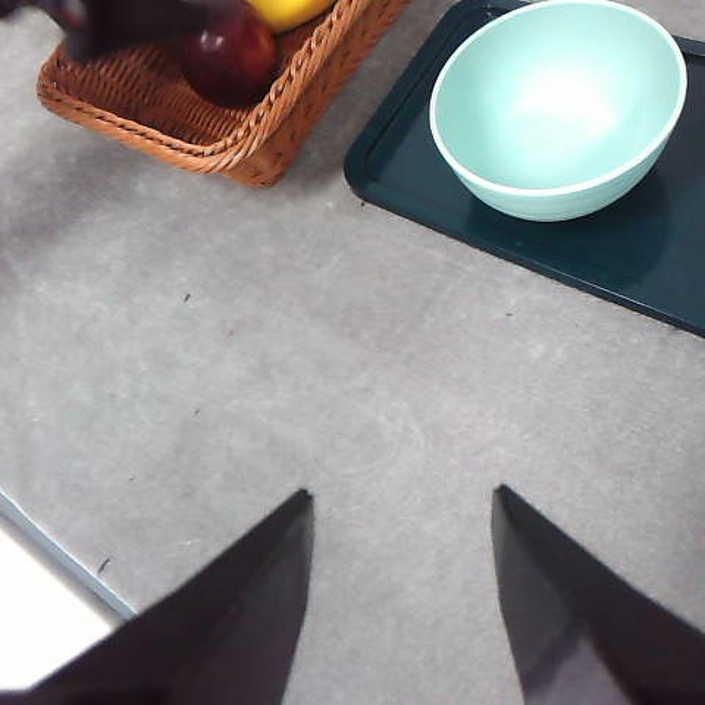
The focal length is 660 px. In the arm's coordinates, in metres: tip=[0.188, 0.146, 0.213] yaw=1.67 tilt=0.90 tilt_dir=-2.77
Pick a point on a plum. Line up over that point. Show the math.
Plum: at (229, 58)
Spot straight below the gripper: (537, 620)
Offset right in the picture ≈ -0.150 m
Offset up in the picture ≈ 0.317 m
Picture right, in the arm's axes = (cos(yaw), sin(yaw)) = (cos(1.67), sin(1.67)) = (-0.099, 0.995)
Picture up, in the arm's axes = (-sin(yaw), cos(yaw)) = (-0.995, -0.099)
Move = offset right × picture right + offset up × picture up = -0.150 × (-0.099, 0.995) + 0.317 × (-0.995, -0.099) = (-0.301, -0.181) m
Goal = tip + move = (0.188, 0.146) + (-0.301, -0.181) = (-0.113, -0.035) m
Length of the move = √((-0.301)² + (-0.181)²) = 0.351 m
Lined up before moving (within 0.02 m)? 0.351 ≥ 0.02, so no
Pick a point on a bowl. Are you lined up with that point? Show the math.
Bowl: at (557, 102)
Spot straight below the gripper: (537, 620)
Offset right in the picture ≈ 0.038 m
Offset up in the picture ≈ 0.268 m
Picture right, in the arm's axes = (cos(yaw), sin(yaw)) = (cos(1.67), sin(1.67)) = (-0.099, 0.995)
Picture up, in the arm's axes = (-sin(yaw), cos(yaw)) = (-0.995, -0.099)
Move = offset right × picture right + offset up × picture up = 0.038 × (-0.099, 0.995) + 0.268 × (-0.995, -0.099) = (-0.270, 0.011) m
Goal = tip + move = (0.188, 0.146) + (-0.270, 0.011) = (-0.082, 0.157) m
Length of the move = √((-0.270)² + 0.011²) = 0.270 m
Lined up (within 0.02 m)? 0.270 ≥ 0.02, so no
